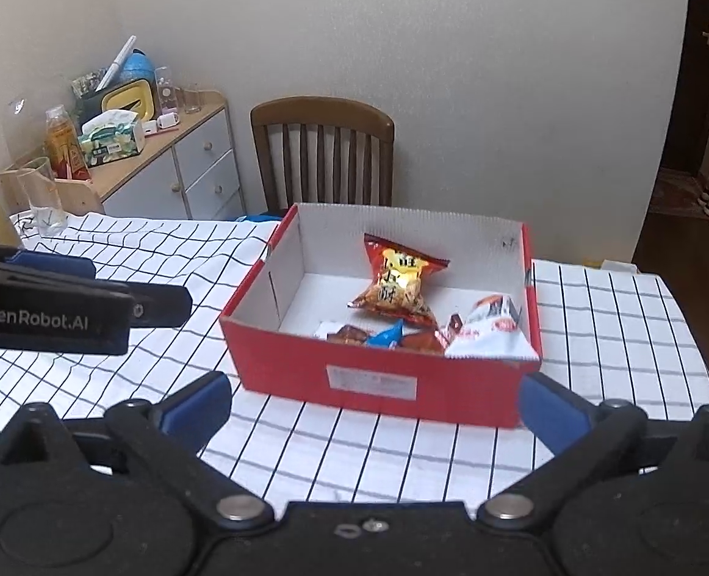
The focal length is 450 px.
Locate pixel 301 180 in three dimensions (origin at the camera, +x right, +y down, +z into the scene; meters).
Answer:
(-0.160, -0.320, 1.331)

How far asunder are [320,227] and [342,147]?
74.6 centimetres

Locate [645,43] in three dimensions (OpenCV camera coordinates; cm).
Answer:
(73.5, -62.0, 85.7)

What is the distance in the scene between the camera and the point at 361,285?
0.577 metres

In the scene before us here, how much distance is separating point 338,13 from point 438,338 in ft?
3.123

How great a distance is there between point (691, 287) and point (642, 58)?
1209 mm

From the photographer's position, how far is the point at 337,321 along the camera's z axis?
1.738 feet

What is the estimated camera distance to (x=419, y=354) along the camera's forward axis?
1.143ft

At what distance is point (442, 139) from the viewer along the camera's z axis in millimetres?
1179

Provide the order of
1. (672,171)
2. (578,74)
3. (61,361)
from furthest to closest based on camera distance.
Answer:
(672,171) → (578,74) → (61,361)

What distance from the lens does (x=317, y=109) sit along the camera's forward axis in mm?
1157

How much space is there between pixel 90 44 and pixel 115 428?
1.373 m

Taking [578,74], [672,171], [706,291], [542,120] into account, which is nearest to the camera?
[578,74]

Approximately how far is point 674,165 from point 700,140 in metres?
0.268

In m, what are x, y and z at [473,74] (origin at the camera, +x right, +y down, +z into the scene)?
(0.301, -0.545, 1.043)

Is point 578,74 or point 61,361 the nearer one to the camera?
point 61,361

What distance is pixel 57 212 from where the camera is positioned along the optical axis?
0.738 metres

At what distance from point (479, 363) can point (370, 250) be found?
0.239 m

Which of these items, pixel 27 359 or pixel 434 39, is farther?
pixel 434 39

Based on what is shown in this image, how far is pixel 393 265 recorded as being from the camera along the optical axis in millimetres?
508

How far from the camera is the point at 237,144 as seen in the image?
131.4 centimetres

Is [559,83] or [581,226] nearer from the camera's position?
[559,83]

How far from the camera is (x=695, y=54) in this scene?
1.907 metres
